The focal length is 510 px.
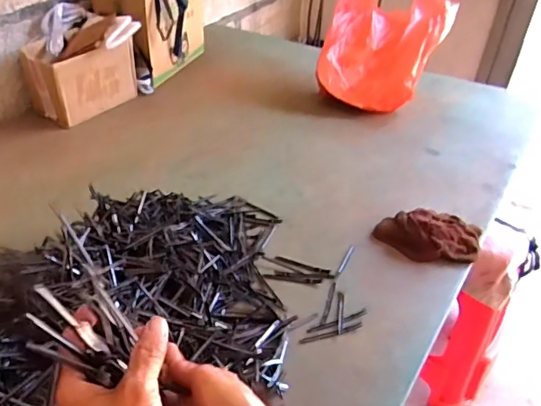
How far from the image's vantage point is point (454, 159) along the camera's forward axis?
105.7cm

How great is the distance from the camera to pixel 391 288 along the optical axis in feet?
2.543

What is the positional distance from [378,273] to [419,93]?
2.011 ft

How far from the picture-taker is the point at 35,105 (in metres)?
1.159

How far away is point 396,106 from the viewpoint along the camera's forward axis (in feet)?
3.740

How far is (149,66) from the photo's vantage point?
1.236 metres

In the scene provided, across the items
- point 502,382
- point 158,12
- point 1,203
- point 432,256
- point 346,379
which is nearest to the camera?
point 346,379

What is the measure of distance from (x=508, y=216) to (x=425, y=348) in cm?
56.6

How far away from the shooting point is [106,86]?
3.814ft

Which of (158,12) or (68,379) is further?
(158,12)

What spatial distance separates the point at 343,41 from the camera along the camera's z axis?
3.871 feet

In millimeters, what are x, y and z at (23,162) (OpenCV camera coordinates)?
(-509, -83, 1014)

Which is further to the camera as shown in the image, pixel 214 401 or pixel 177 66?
pixel 177 66

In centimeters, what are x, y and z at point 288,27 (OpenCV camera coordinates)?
(6.3, -65.7, 198.1)

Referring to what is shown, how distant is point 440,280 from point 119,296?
1.557ft

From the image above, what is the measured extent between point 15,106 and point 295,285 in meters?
0.829

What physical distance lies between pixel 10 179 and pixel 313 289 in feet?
2.107

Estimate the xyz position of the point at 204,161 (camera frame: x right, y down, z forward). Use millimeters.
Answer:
(-133, -82, 1015)

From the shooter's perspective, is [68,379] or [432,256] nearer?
[68,379]

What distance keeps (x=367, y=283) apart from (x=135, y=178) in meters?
0.491

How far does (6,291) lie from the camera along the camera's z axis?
620 mm

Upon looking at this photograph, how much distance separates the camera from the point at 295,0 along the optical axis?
77.19 inches

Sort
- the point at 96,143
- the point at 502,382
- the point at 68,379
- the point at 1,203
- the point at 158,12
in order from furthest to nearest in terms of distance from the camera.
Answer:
the point at 502,382, the point at 158,12, the point at 96,143, the point at 1,203, the point at 68,379
